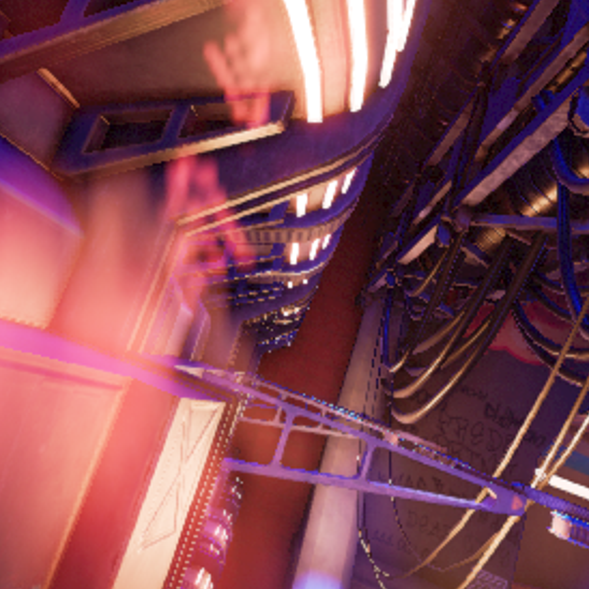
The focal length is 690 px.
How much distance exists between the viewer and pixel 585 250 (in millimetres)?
9936

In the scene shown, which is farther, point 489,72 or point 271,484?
point 271,484

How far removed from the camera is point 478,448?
20.5 meters

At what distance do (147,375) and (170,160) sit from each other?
79 cm

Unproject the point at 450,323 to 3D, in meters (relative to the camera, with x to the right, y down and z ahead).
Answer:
(2.85, 0.38, 13.70)

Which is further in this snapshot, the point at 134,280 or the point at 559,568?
the point at 559,568

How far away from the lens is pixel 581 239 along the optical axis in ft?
32.7

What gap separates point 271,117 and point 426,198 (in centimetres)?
1164

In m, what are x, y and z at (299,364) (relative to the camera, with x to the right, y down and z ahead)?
(0.05, 1.93, 22.62)

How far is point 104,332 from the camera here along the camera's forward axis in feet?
7.77

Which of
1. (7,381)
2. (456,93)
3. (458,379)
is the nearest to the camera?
(7,381)

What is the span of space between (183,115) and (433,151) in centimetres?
1235

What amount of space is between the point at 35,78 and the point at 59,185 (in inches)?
17.6

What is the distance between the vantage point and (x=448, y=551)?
2024 centimetres

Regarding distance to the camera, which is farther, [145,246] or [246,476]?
[246,476]

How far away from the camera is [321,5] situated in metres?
1.72

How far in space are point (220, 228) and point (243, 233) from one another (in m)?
0.50

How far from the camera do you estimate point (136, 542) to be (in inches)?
70.7

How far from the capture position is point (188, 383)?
7.53 ft

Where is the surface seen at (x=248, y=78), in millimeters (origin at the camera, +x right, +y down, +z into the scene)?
(-149, -693, 2101)

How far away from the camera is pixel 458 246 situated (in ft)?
33.4

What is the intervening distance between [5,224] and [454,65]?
12.3 meters

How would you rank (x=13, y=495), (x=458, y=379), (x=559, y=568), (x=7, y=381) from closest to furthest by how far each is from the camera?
(x=7, y=381), (x=13, y=495), (x=458, y=379), (x=559, y=568)
